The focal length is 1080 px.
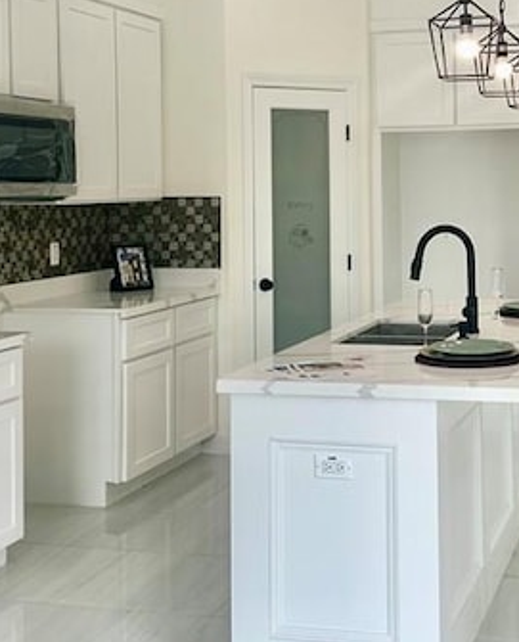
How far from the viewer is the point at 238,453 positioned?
3174mm

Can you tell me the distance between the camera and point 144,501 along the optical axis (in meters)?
5.22

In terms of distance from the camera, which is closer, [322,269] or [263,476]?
[263,476]

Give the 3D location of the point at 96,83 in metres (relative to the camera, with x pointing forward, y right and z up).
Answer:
(5.33, -0.79, 1.16)

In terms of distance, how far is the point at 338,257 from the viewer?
6.19 metres

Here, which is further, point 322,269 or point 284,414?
point 322,269

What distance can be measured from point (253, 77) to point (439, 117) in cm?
112

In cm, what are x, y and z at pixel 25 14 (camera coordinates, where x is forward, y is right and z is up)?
(473, -100, 133)

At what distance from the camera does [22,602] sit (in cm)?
402

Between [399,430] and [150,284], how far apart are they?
126 inches

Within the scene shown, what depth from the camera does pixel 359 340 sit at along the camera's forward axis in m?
3.85

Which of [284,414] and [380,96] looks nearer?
[284,414]

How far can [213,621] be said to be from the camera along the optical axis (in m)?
3.73

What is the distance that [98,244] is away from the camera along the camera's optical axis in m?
6.07

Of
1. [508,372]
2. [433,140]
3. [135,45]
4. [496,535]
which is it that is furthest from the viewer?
[433,140]

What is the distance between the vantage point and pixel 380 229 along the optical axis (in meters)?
6.34

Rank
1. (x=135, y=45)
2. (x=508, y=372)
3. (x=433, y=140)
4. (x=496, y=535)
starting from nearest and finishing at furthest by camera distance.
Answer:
(x=508, y=372) → (x=496, y=535) → (x=135, y=45) → (x=433, y=140)

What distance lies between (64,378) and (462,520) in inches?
93.9

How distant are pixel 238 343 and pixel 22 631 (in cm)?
247

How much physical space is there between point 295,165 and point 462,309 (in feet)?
7.19

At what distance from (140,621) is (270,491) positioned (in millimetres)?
919

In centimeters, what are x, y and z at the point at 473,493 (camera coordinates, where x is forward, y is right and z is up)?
(341, 68, -55)

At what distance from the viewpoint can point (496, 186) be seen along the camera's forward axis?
6688mm
